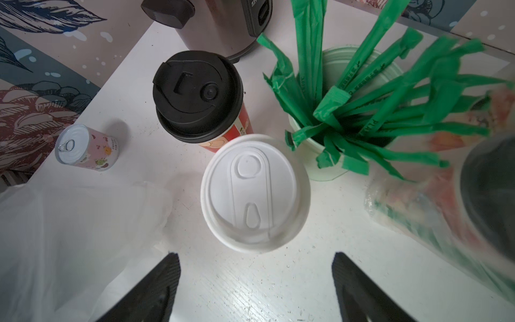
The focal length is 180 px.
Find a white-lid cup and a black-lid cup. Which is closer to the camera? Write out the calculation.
White-lid cup: pixel (255, 191), depth ≈ 13.4 cm
Black-lid cup: pixel (198, 95), depth ≈ 16.1 cm
Comparison: 13.4 < 16.1
Closer: white-lid cup
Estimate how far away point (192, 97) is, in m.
0.162
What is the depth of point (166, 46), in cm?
43.2
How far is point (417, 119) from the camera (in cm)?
12.1
